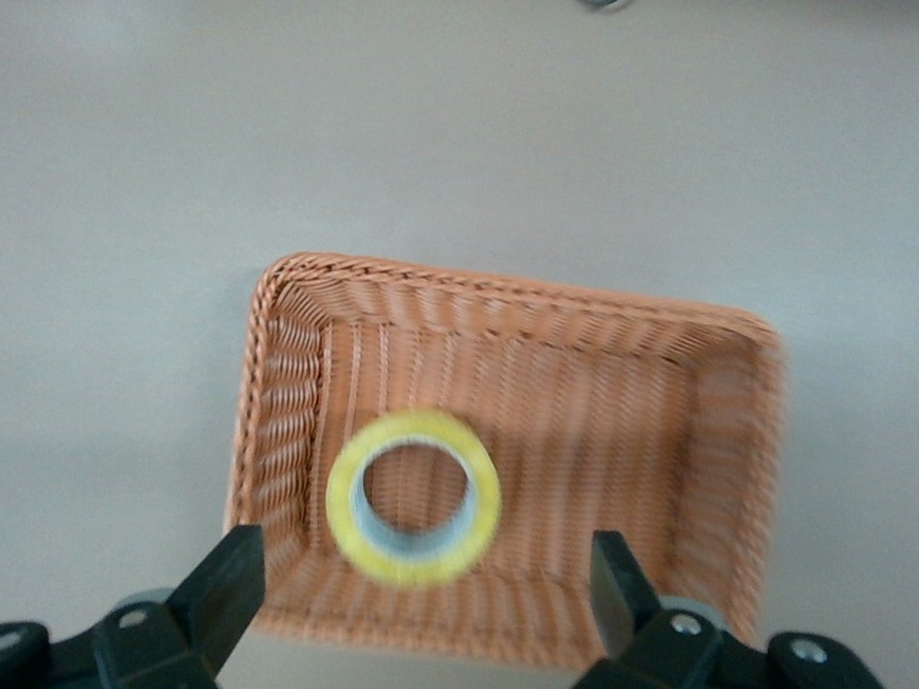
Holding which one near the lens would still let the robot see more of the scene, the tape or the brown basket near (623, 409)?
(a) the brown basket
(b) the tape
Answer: b
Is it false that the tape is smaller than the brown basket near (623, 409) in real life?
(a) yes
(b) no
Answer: b
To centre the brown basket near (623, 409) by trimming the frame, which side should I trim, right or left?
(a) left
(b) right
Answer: a
